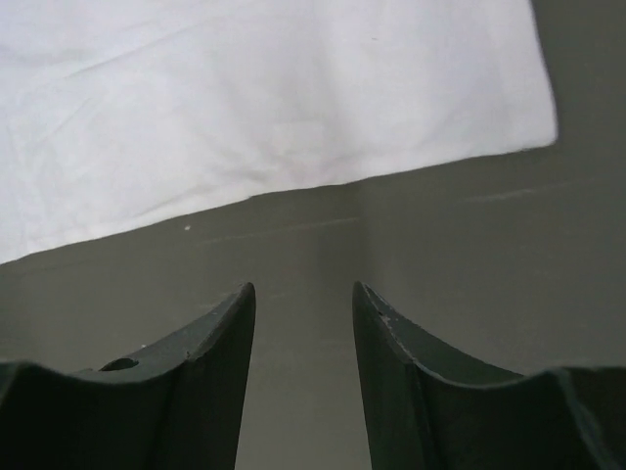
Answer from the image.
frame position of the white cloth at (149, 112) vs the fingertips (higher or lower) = higher
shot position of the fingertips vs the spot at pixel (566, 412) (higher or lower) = higher
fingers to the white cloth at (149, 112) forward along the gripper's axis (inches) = 5
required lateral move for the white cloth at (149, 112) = left
